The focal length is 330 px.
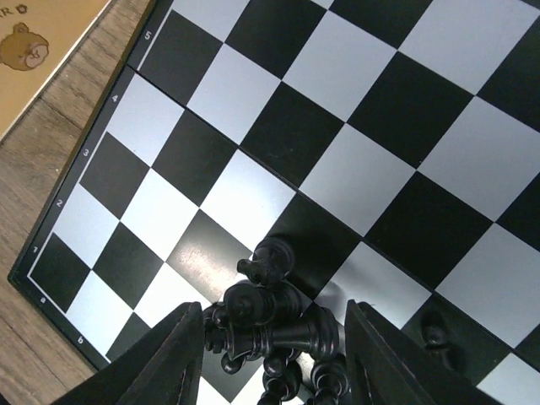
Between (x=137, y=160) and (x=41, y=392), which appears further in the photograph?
(x=41, y=392)

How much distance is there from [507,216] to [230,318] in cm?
9.9

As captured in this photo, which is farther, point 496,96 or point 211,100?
point 211,100

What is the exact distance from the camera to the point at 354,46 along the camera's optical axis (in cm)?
12.4

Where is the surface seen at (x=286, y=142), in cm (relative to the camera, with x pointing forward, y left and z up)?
(13.4, -0.7, 2.4)

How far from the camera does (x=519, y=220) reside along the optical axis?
0.364 feet

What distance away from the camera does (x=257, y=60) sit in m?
0.136

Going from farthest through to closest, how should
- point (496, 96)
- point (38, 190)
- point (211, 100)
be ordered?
point (38, 190)
point (211, 100)
point (496, 96)

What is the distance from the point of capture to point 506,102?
0.363ft

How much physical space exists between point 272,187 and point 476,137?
0.076 metres

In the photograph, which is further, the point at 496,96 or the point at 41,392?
the point at 41,392

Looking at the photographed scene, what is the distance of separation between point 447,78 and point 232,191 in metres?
0.092

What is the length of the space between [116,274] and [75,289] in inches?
1.13

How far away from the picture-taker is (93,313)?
0.551 ft

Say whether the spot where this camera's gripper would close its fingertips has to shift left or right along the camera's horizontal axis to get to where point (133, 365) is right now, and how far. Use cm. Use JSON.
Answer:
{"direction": "left", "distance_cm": 2.6}

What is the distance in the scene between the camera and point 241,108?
139 mm

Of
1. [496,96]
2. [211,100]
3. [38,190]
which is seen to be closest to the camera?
[496,96]

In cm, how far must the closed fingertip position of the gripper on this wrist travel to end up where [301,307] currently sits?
3.7

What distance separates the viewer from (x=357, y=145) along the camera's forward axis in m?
0.126

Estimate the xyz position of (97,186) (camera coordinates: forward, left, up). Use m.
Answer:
(0.164, 0.086, 0.008)

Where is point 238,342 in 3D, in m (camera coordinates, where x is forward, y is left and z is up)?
(0.110, 0.010, -0.047)

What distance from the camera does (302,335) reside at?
11.6 centimetres

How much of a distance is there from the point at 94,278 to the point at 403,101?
165 mm

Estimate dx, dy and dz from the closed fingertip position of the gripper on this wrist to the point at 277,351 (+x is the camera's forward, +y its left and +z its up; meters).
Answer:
(0.026, -0.002, -0.021)

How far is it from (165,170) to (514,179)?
0.450ft

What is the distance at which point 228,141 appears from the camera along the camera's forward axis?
0.141 meters

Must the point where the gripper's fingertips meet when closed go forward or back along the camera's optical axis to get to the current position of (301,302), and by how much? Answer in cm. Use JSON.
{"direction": "forward", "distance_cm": 3.5}
